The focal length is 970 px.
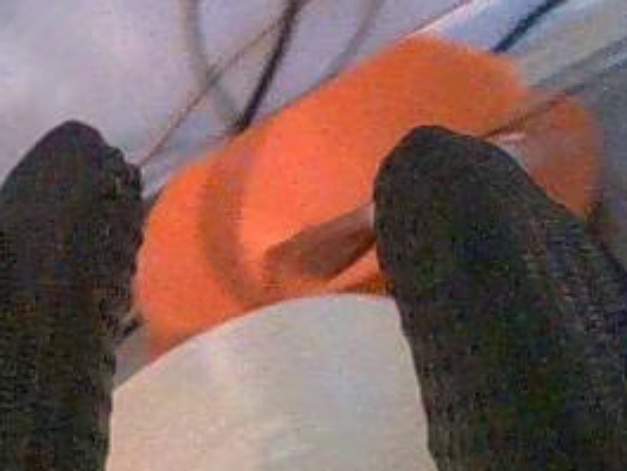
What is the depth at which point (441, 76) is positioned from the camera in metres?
0.445

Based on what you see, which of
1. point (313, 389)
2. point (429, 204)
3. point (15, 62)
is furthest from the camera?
point (15, 62)

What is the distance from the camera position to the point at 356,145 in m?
0.468

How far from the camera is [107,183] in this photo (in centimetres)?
9.0

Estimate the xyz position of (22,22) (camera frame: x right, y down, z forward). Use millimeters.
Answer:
(-168, -123, 528)

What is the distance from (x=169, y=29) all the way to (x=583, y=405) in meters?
0.495

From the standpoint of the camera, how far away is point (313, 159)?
476mm

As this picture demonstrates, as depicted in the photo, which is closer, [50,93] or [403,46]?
[403,46]

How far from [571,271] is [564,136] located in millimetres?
366

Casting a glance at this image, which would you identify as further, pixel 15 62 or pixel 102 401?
pixel 15 62

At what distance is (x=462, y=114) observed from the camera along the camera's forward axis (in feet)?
1.405

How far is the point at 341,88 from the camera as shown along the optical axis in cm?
47.8

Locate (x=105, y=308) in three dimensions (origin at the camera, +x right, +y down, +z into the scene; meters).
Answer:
(-0.018, 0.006, 0.083)

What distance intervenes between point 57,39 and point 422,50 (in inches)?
8.48

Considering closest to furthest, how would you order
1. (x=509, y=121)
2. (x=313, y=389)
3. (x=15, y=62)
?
1. (x=313, y=389)
2. (x=509, y=121)
3. (x=15, y=62)

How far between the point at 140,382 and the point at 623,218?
7.96 inches

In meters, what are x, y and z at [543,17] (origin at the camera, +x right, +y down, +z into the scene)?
(0.128, -0.123, 0.548)

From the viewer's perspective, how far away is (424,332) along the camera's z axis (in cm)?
9.2

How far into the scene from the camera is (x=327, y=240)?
0.454 meters

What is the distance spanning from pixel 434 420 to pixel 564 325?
0.023m

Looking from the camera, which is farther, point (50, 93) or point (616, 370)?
point (50, 93)

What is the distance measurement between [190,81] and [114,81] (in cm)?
4.5

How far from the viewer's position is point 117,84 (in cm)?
54.8
